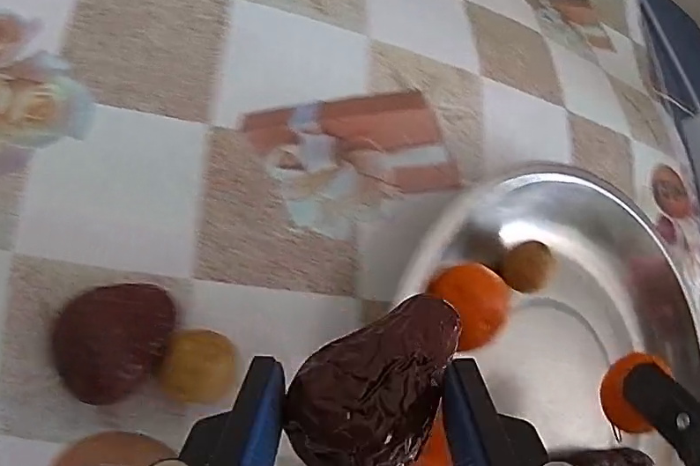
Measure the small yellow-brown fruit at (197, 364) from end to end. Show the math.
Actual size ≈ 2.3 cm
Endpoints: (197, 329), (197, 403)
Size in pixels = 403 − 329 = 74 px
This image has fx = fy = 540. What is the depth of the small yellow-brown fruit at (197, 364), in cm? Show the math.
Distance from the camera = focal length × actual size ÷ size in pixels = 540 × 2.3 ÷ 74 = 16.8 cm
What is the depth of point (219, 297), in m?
0.19
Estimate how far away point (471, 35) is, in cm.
28.0
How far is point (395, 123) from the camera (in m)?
0.24
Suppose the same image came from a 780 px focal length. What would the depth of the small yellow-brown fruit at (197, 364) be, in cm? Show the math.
Distance from the camera = focal length × actual size ÷ size in pixels = 780 × 2.3 ÷ 74 = 24.2 cm
